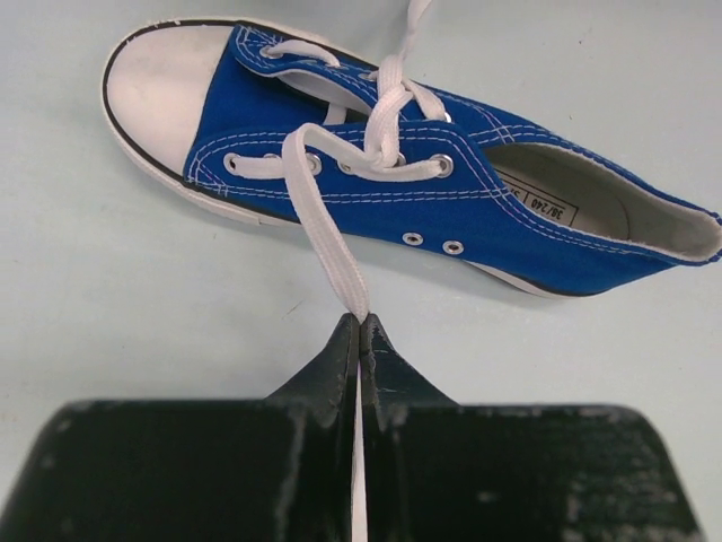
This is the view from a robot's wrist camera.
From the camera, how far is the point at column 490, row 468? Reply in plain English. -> The point at column 490, row 468 sits 3.2cm from the camera.
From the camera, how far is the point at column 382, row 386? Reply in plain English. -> The point at column 382, row 386 sits 8.8cm from the camera.
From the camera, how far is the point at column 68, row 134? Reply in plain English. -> The point at column 68, row 134 sits 22.5cm from the camera.
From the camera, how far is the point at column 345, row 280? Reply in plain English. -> The point at column 345, row 280 sits 14.4cm from the camera.
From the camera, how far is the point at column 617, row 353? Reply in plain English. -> The point at column 617, row 353 sits 22.6cm from the camera.
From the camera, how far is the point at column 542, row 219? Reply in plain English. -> The point at column 542, row 219 sits 16.0cm from the camera.
